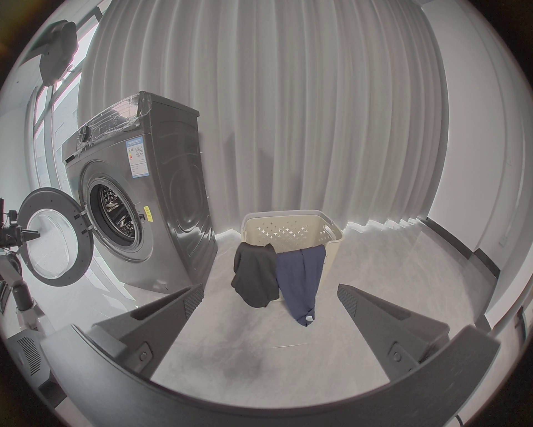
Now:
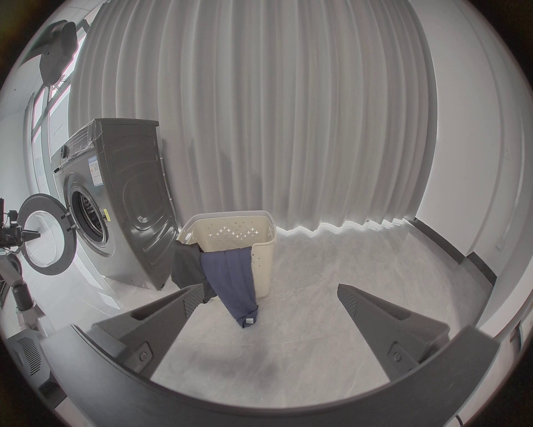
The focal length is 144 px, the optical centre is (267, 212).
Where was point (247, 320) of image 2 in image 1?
[307, 318]
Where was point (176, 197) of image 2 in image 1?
[208, 196]
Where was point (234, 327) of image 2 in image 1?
[294, 327]
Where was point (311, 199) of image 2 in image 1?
[343, 200]
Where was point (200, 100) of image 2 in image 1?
[242, 94]
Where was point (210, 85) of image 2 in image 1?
[251, 81]
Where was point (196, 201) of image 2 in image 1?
[229, 200]
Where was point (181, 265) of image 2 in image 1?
[253, 268]
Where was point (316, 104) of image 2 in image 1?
[353, 110]
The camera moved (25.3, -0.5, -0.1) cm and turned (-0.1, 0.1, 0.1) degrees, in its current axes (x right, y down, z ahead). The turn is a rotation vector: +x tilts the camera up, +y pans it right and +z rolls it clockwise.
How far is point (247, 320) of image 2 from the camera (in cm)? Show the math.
Same point in image 1: (307, 318)
Lens distortion: too large to triangulate
Depth by eye: about 51.0 cm
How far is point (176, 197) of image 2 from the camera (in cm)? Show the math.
Same point in image 1: (208, 196)
Lens distortion: too large to triangulate
Depth by eye: about 90.9 cm
